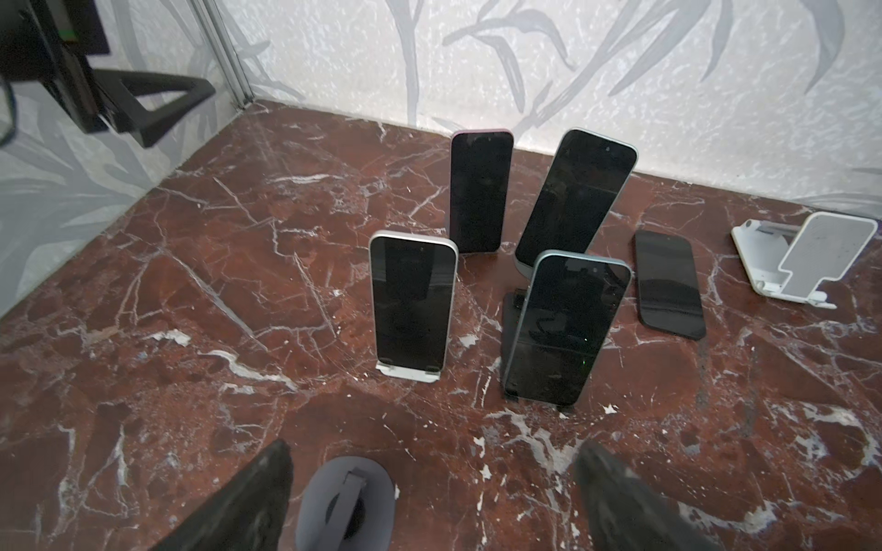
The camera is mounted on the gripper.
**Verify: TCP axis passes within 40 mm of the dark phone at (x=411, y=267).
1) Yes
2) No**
1)

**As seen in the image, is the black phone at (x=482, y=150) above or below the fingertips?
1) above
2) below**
1)

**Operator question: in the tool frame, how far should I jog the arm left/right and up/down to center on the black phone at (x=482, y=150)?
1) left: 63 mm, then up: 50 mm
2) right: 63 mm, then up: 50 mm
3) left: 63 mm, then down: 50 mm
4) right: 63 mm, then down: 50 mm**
2)

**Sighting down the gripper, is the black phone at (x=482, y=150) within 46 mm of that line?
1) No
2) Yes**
1)

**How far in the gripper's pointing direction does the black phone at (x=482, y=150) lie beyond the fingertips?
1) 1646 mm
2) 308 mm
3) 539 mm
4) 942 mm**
2)

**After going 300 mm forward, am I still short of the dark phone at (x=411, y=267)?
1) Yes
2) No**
2)

